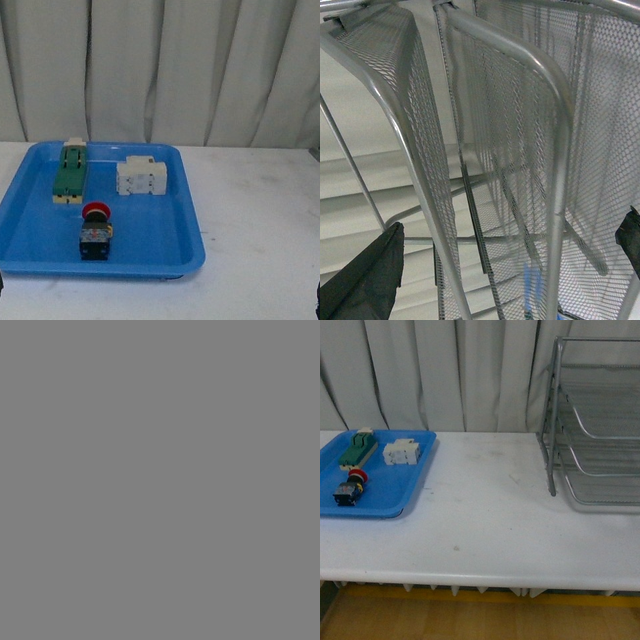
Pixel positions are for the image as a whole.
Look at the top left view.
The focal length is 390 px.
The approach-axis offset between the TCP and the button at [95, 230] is 30.9 cm.
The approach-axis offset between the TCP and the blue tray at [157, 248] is 31.9 cm.
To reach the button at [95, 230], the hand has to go left.
